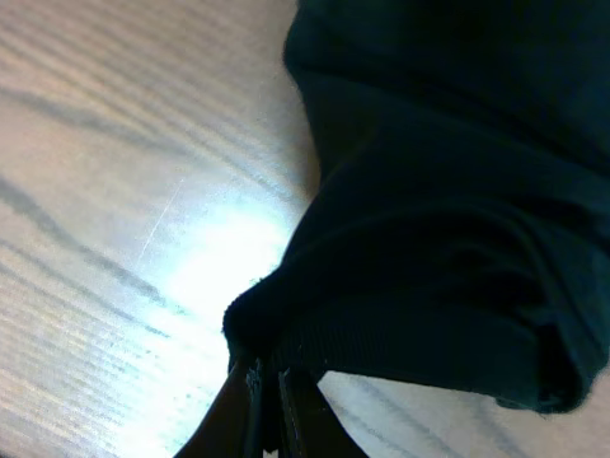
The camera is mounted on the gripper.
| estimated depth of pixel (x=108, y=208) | 7.4 inches |
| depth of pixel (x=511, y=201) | 7.2 inches |
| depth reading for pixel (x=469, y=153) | 7.1 inches |
